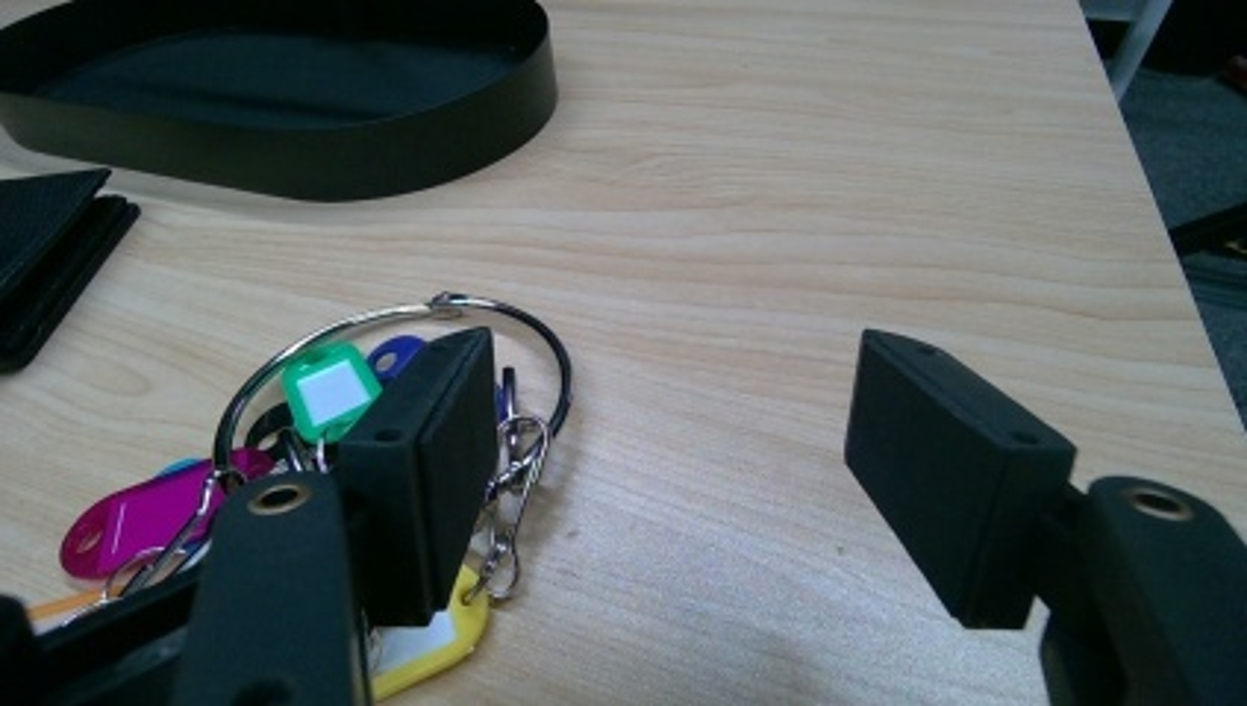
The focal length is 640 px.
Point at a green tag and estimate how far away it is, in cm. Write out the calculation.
Position in the image: (330, 386)
Opposite edges: (292, 413), (368, 369)
Span in pixels = √((368 − 292)² + (413 − 369)²) = 88 px
Physical span ≈ 2.1 cm
Distance from the camera = focal length × physical span ÷ span in pixels = 640 × 2.1 ÷ 88 = 15.3 cm
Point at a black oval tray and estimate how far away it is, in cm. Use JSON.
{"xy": [313, 98], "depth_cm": 31.1}
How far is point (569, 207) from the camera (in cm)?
23.3
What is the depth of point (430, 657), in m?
0.122
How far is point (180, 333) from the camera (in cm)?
19.8
